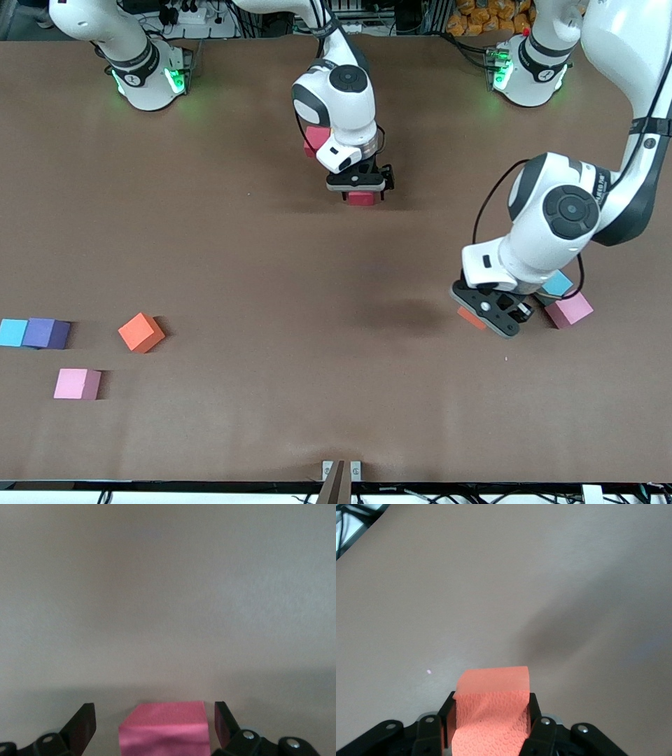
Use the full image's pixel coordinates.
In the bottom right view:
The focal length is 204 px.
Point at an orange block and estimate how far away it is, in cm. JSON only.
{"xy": [491, 706], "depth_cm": 13.8}
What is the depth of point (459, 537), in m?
0.34
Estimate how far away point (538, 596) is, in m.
0.33
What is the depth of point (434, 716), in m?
0.12
